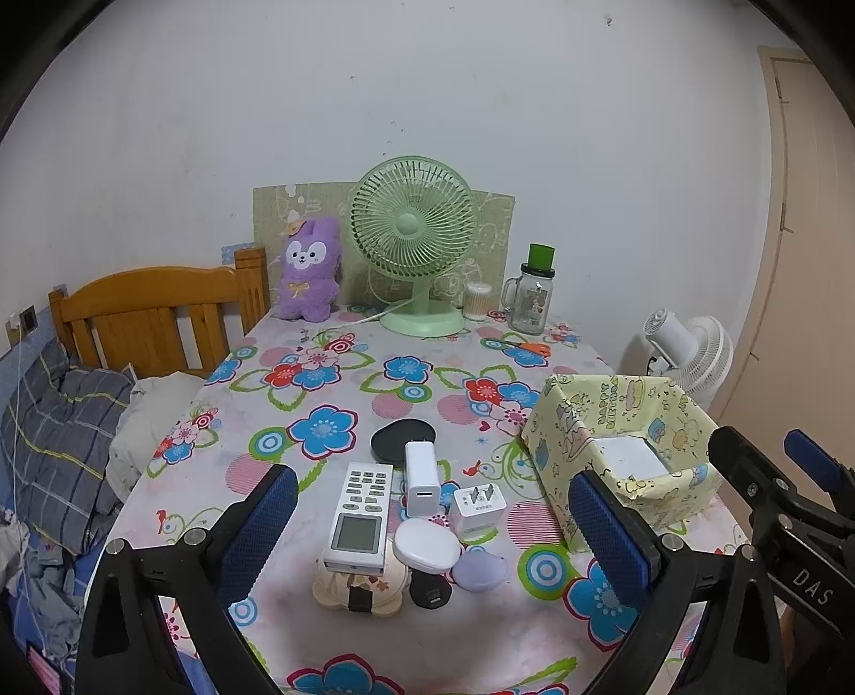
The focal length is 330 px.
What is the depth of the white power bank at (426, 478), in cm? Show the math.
Actual size ≈ 2.8 cm
Edge pixels: (405, 479), (438, 478)
Apparent size = √((438 - 405)² + (479 - 478)²) = 33 px
Depth = focal length × actual size / apparent size = 330 × 2.8 / 33 = 28.0 cm
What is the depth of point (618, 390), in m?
0.339
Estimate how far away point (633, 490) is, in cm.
19.3
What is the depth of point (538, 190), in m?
0.647
